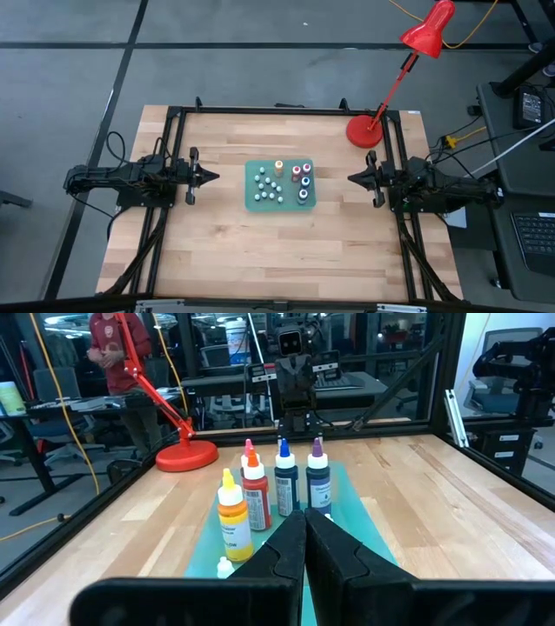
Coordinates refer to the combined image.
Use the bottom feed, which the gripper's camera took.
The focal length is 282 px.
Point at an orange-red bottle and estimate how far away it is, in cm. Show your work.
Pixel: (255, 494)
Edges: (250, 439), (260, 531)
Apparent span = √((260 − 250)² + (531 − 439)²) = 93 px
Actual span ≈ 13.1 cm
Depth = focal length × actual span ÷ apparent span = 282 × 13.1 ÷ 93 = 39.7 cm
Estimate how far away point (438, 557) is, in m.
0.331
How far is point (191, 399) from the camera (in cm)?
106.2
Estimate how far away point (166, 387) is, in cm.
213.9
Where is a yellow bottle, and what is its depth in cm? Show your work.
Pixel: (230, 518)
Edges: (218, 517), (247, 513)
Apparent span = √((247 − 218)² + (517 − 513)²) = 29 px
Actual span ≈ 3.4 cm
Depth = focal length × actual span ÷ apparent span = 282 × 3.4 ÷ 29 = 33.1 cm
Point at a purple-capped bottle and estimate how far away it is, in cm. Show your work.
Pixel: (318, 482)
Edges: (306, 476), (330, 476)
Apparent span = 330 − 306 = 24 px
Actual span ≈ 3.4 cm
Depth = focal length × actual span ÷ apparent span = 282 × 3.4 ÷ 24 = 39.9 cm
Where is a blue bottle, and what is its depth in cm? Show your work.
Pixel: (285, 487)
Edges: (275, 477), (298, 476)
Apparent span = √((298 − 275)² + (477 − 476)²) = 23 px
Actual span ≈ 3.4 cm
Depth = focal length × actual span ÷ apparent span = 282 × 3.4 ÷ 23 = 41.7 cm
